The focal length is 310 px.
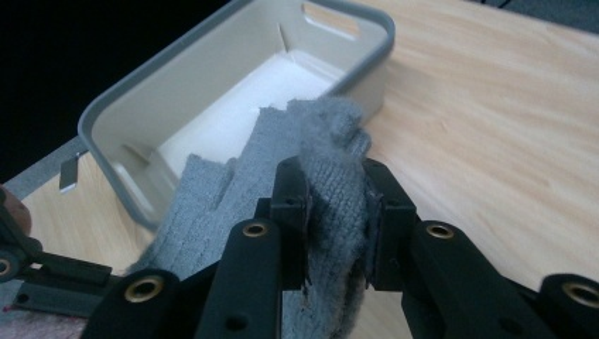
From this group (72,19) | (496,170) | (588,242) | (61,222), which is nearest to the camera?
(588,242)

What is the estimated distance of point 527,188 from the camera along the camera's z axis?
25.0 cm

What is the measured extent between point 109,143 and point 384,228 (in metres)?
0.318

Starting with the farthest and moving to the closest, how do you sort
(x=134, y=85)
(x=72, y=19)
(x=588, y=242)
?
(x=72, y=19), (x=134, y=85), (x=588, y=242)

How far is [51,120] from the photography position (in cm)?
108.4

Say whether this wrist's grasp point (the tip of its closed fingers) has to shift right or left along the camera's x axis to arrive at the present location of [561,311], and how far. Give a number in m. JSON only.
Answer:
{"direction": "right", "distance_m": 0.037}

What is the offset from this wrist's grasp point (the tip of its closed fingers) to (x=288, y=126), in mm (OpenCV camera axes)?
(-13, -25, 20)

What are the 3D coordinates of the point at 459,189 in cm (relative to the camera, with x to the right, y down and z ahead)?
(13.8, 1.8, 26.2)

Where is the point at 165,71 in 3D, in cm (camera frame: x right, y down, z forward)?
(-14.3, -10.5, 32.8)

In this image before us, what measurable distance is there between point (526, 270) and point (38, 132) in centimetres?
139.9

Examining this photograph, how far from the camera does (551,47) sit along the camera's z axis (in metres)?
0.322

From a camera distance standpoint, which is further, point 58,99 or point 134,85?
point 58,99

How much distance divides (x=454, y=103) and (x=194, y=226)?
282 mm

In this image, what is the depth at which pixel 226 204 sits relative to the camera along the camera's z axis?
0.138 m

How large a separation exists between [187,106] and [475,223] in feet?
1.057

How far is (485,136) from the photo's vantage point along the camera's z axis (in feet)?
0.931

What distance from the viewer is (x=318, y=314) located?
87mm

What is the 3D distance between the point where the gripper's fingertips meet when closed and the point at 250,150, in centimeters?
4.6

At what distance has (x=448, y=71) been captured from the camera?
33.6 centimetres

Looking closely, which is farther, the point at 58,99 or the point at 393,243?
the point at 58,99

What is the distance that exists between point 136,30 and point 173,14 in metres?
0.150

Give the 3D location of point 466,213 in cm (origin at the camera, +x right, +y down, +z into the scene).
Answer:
(13.8, 3.7, 25.0)

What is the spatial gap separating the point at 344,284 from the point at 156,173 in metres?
0.311

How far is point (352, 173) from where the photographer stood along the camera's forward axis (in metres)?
0.093

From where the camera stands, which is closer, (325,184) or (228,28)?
(325,184)

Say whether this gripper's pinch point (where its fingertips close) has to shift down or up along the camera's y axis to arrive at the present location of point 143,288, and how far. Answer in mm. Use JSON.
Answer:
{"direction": "down", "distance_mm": 16}

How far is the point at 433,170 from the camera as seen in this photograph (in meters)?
0.278
